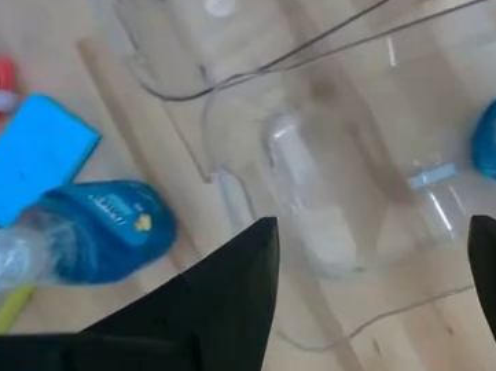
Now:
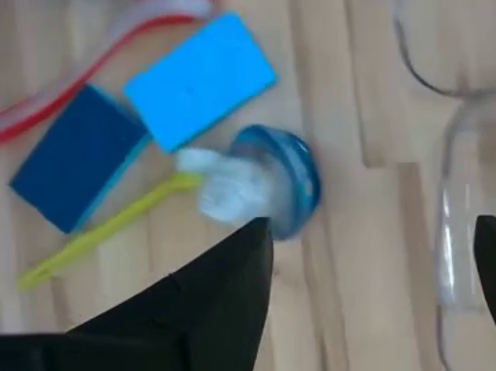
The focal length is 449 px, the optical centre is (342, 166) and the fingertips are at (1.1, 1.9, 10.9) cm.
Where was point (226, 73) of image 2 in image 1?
[49, 148]
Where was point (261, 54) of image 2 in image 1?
[76, 120]
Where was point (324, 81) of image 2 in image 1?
[142, 120]
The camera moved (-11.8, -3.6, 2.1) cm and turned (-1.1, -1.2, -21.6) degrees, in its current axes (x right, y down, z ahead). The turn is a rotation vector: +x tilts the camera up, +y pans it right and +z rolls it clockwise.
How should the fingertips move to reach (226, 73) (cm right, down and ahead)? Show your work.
Same point in image 1: (49, 148)
Lens distortion: small
With the camera's turn undone = (49, 148) rotated by (1.1, 1.2, 21.6) degrees = (89, 36)
Disparity in x = 89 − 226 = -137 px
Pixels from centre = 89 − 342 = -253 px
Depth = (focal length × move right − pixels from centre × move ahead) ÷ disparity = (449 × (-11.8) − (-253) × 2.1) ÷ (-137) = (-5298.2 − (-531.3)) ÷ (-137) = -4766.9 ÷ (-137) = 34.8 cm
Right of the camera = (x − centre x) × depth ÷ focal length = (226 − 342) × 34.8 ÷ 449 = -9.0 cm
Down from the camera = (y − centre y) × depth ÷ focal length = (73 − 166) × 34.8 ÷ 449 = -7.2 cm
From the fingertips = (right, down, depth) − fingertips = (-9.0, -7.2, 34.8) − (1.1, 1.9, 10.9) = (-10.1, -9.1, 23.9) cm
Is that point where the fingertips would close? no
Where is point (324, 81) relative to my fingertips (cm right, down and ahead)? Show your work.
Same point in image 1: (142, 120)
Lens distortion: small
With the camera's turn undone = (142, 120) rotated by (1.1, 1.2, 21.6) degrees = (185, 44)
Disparity in x = 185 − 324 = -139 px
Pixels from centre = 185 − 342 = -157 px
Depth = (focal length × move right − pixels from centre × move ahead) ÷ disparity = (449 × (-11.8) − (-157) × 2.1) ÷ (-139) = (-5298.2 − (-329.7)) ÷ (-139) = -4968.5 ÷ (-139) = 35.7 cm
Right of the camera = (x − centre x) × depth ÷ focal length = (324 − 342) × 35.7 ÷ 449 = -1.4 cm
Down from the camera = (y − centre y) × depth ÷ focal length = (81 − 166) × 35.7 ÷ 449 = -6.8 cm
From the fingertips = (right, down, depth) − fingertips = (-1.4, -6.8, 35.7) − (1.1, 1.9, 10.9) = (-2.5, -8.7, 24.8) cm
Is that point where the fingertips would close? no
